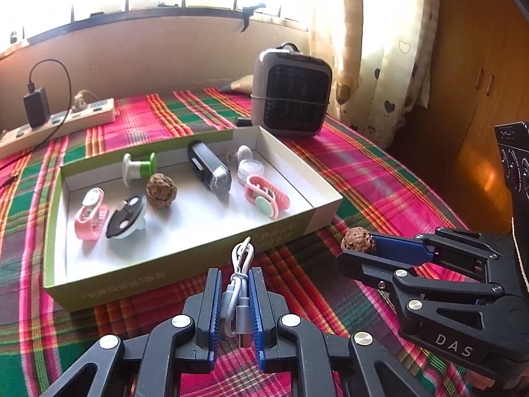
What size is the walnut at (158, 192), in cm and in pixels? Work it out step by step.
Real size ~ 2.9 cm
Edges: (151, 205), (169, 177)
Size in the image = sqrt((169 - 151)**2 + (205 - 177)**2) = 33 px
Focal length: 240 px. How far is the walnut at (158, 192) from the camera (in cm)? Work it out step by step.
Distance from the camera = focal length * real size / size in the image = 240 * 2.9 / 33 = 21.1 cm
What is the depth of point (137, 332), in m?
0.132
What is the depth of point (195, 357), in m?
0.066
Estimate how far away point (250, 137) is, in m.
0.285
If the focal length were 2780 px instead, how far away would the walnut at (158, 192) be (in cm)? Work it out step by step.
Distance from the camera = focal length * real size / size in the image = 2780 * 2.9 / 33 = 244.3 cm
